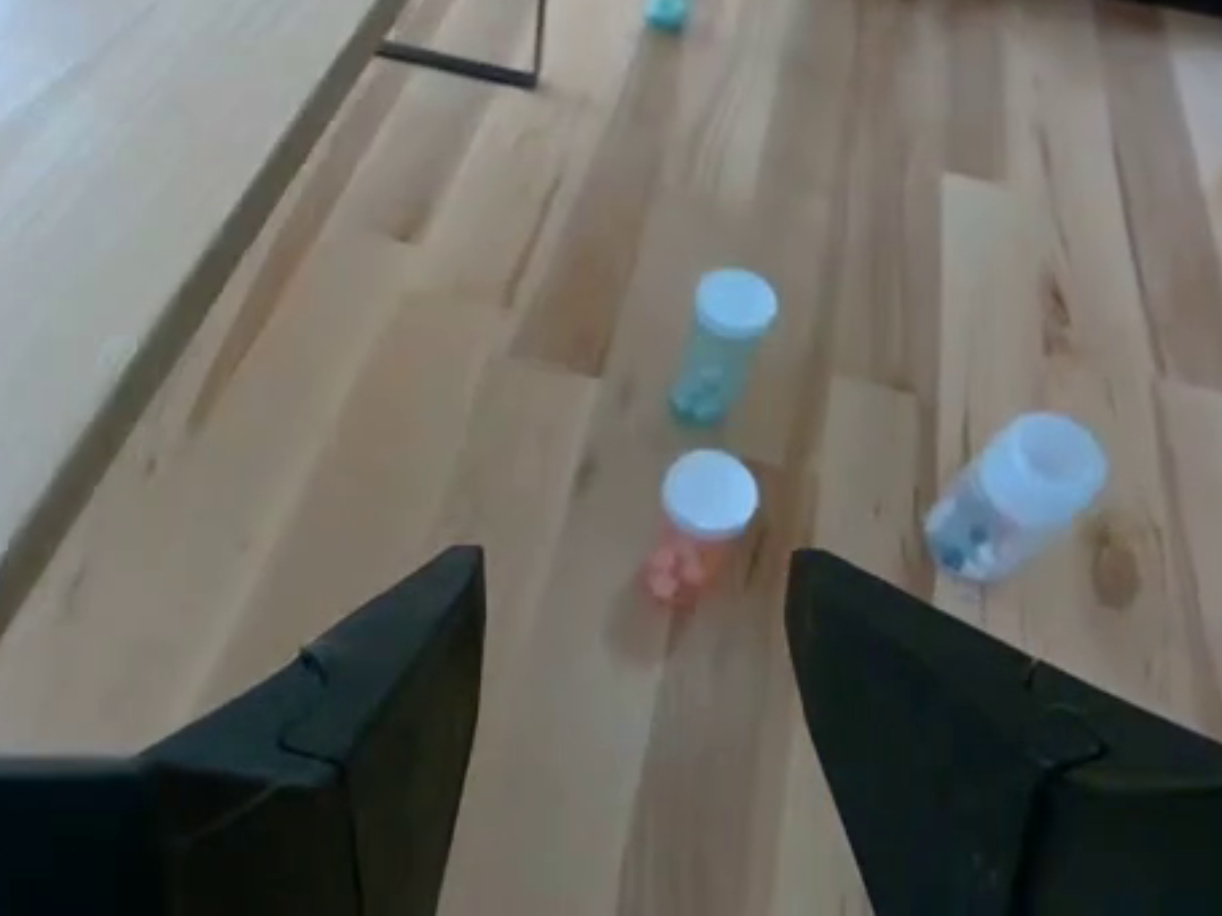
Measure the width of the pink bottle @ <707, 484> from the image. I need it in cm. Tell me briefly.
=> About 2 cm across.
How far back from the lens is the pink bottle @ <707, 484>? I need it in cm. Answer in a sentence.
=> I'd say 25 cm.
